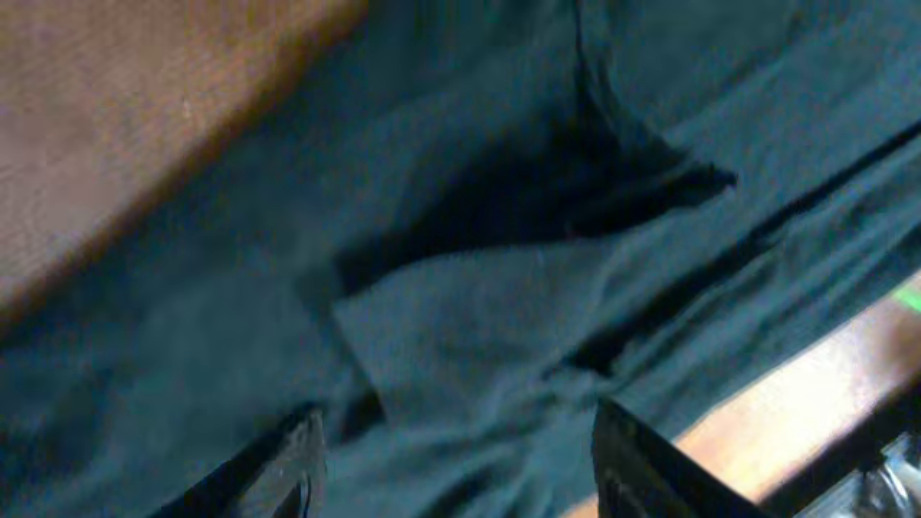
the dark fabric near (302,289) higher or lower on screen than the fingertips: higher
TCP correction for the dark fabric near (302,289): 0.042 meters left / 0.009 meters up
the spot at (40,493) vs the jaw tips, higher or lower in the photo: lower
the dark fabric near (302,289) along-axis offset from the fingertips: 0.039 meters
